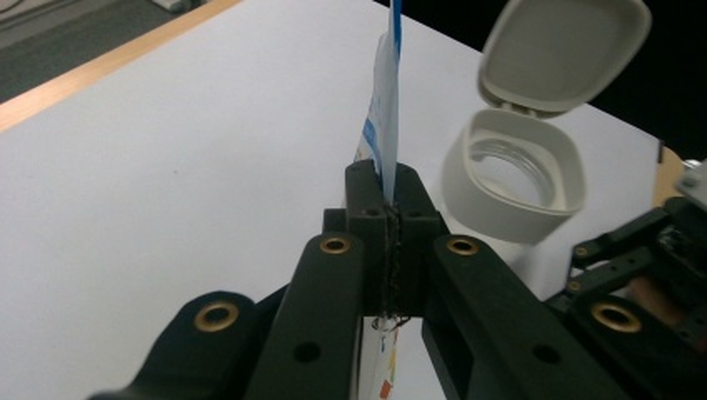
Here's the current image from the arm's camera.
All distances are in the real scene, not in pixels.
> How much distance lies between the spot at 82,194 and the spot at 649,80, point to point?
Approximately 139.7 centimeters.
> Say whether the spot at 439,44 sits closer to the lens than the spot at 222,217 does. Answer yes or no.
No.
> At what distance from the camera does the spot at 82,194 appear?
Estimated at 26.8 centimeters.
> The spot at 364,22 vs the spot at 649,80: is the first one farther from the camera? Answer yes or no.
No.
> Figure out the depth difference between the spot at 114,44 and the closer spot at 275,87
Looks like 96.8 centimeters.
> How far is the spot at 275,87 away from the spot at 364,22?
It's about 17.1 centimeters.
